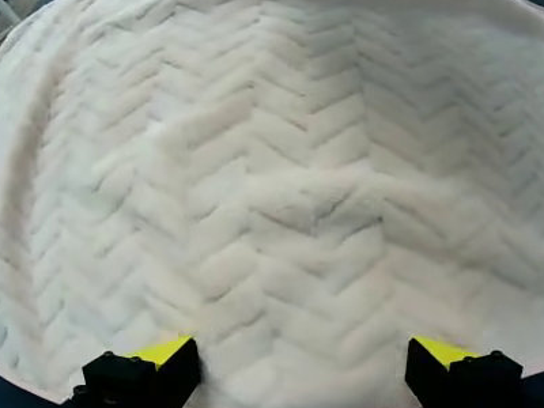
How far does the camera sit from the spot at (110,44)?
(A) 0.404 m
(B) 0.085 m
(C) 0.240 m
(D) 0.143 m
(D) 0.143 m
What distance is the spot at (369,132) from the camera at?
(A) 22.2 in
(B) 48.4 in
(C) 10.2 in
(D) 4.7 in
(D) 4.7 in
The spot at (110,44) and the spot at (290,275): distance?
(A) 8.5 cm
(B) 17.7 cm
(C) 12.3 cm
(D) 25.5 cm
(B) 17.7 cm
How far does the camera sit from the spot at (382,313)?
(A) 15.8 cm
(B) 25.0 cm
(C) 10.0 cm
(C) 10.0 cm
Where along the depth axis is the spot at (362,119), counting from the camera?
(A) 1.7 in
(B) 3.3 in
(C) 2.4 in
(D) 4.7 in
(D) 4.7 in
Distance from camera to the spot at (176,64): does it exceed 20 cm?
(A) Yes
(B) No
(B) No
